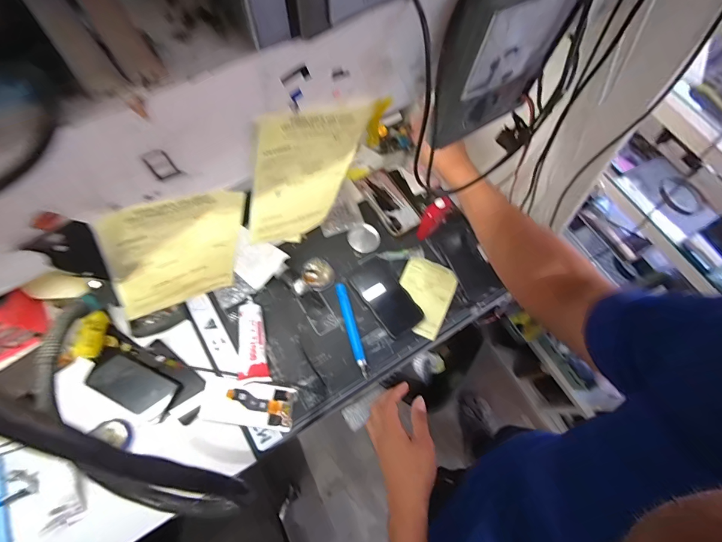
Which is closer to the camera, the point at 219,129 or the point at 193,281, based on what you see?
the point at 219,129

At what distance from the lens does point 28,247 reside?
0.731ft

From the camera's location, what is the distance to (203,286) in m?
0.372

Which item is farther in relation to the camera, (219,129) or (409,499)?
(409,499)

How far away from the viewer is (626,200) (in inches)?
27.43

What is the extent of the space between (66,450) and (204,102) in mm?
194

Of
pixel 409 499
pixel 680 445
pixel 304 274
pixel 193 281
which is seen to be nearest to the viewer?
pixel 680 445

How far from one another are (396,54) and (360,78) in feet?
0.107

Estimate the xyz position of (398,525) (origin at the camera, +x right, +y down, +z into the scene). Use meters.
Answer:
(0.045, 0.301, 0.415)

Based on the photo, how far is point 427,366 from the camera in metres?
1.085

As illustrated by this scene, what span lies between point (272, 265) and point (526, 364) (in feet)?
3.478

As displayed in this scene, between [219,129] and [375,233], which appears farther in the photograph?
[375,233]

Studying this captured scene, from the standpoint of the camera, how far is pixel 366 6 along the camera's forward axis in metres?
0.209

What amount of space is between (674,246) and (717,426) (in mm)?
565

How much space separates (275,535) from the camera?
2.359ft

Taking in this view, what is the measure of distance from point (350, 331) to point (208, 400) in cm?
27.3

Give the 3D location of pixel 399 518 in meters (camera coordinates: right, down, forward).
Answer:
(0.046, 0.297, 0.420)

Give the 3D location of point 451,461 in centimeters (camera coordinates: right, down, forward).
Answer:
(31.8, 66.9, 123.2)

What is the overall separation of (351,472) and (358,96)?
1290 millimetres

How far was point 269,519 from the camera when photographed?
729mm

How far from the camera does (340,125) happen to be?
11.05 inches

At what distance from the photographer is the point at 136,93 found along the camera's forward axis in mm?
186

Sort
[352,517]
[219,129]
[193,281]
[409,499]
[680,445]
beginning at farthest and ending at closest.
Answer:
1. [352,517]
2. [409,499]
3. [193,281]
4. [680,445]
5. [219,129]
